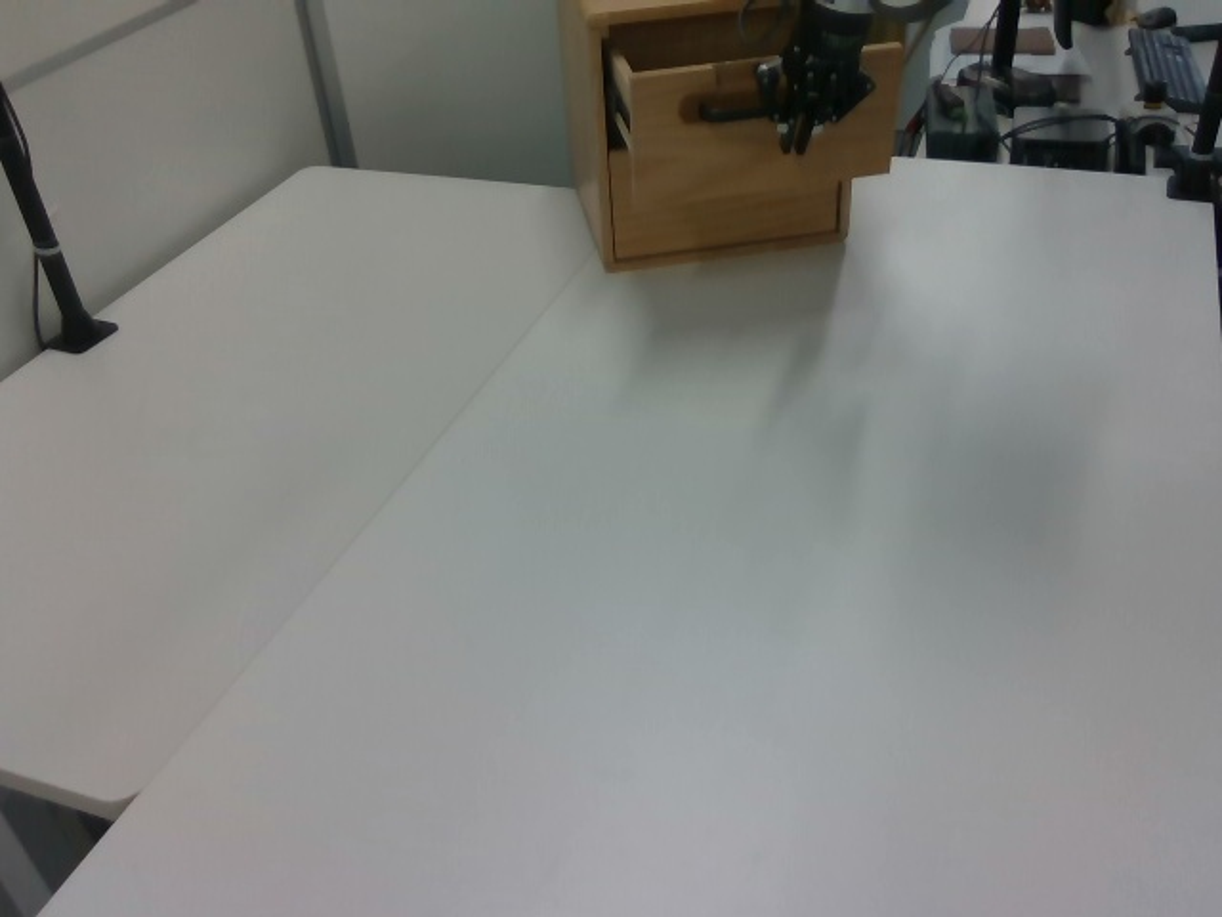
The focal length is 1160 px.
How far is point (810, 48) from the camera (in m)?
1.17
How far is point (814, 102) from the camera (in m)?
1.25
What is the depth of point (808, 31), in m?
1.16
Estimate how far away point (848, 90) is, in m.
1.24
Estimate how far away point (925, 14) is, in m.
1.00
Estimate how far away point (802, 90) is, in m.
1.21
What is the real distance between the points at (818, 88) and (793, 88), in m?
0.03
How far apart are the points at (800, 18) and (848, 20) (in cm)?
4.8
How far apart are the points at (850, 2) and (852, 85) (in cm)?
12.7
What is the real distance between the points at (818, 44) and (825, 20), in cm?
2.7
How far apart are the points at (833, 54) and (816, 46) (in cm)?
1.9
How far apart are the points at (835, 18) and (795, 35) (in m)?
0.05
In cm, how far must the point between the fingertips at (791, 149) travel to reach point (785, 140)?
2.1
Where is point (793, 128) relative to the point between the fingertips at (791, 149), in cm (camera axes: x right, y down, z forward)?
-0.3, -1.4, -3.4
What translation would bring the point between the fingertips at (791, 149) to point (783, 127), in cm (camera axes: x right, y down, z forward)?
-1.3, -1.6, -3.2
